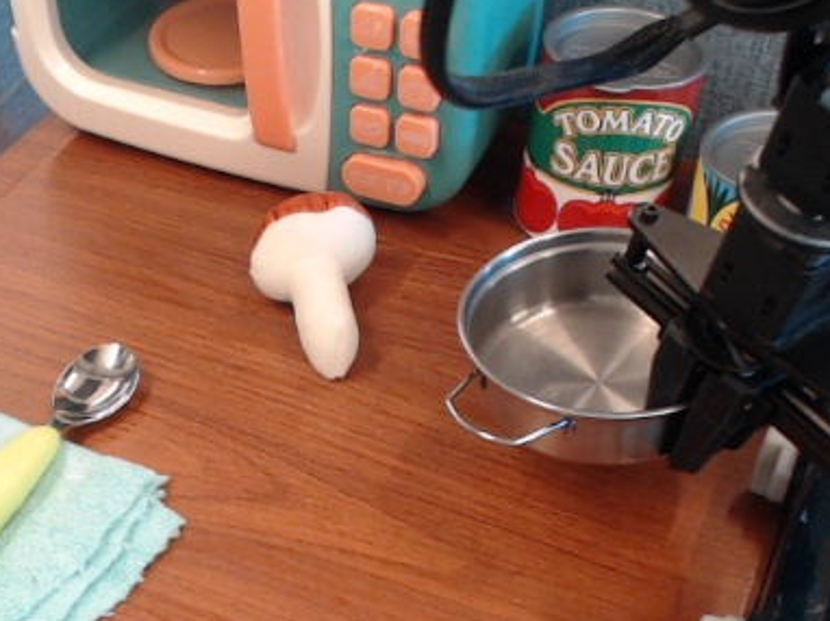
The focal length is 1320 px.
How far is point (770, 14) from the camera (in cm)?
24.8
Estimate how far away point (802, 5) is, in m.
0.24
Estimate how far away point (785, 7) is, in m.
0.25
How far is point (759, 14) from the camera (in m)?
0.25
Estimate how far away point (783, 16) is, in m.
0.25
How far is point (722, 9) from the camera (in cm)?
25.4
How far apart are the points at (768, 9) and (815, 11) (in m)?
0.009
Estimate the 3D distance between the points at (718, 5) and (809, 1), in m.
0.02
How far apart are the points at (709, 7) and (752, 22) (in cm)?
1.0
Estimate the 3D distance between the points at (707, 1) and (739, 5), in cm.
0.6
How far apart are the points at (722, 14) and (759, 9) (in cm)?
0.7
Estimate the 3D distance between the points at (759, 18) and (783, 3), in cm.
0.6
